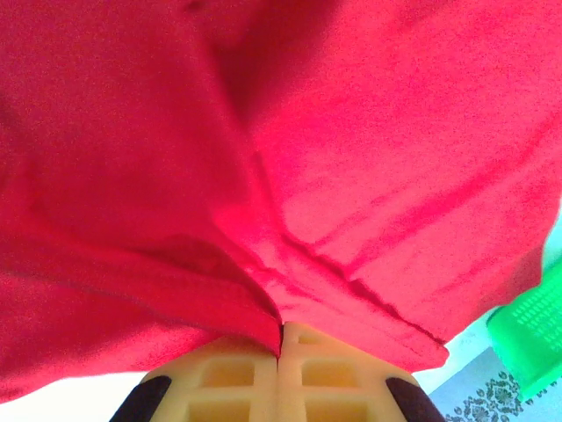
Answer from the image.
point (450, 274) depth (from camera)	32.8cm.
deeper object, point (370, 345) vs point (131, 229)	Point (370, 345).
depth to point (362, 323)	28.4cm.
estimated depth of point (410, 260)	26.6cm.
